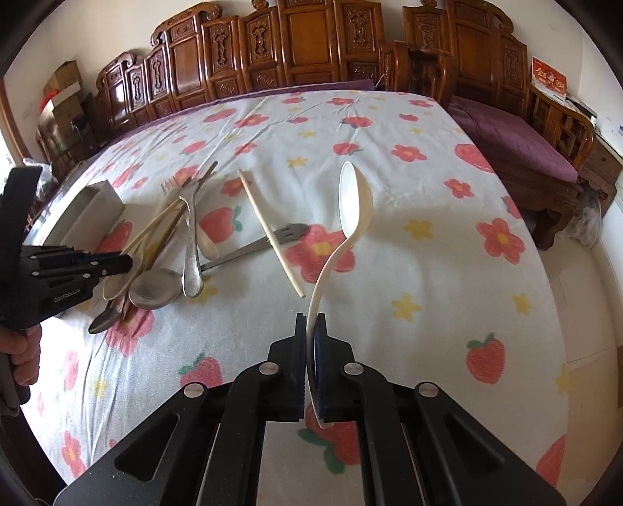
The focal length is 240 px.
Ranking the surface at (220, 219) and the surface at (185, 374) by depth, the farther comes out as the surface at (220, 219).
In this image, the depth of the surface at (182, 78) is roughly 92 cm.
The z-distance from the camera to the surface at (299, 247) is 19 cm.
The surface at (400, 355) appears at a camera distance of 13 cm.
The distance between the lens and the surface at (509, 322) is 13 cm.
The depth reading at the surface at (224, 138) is 34 cm.
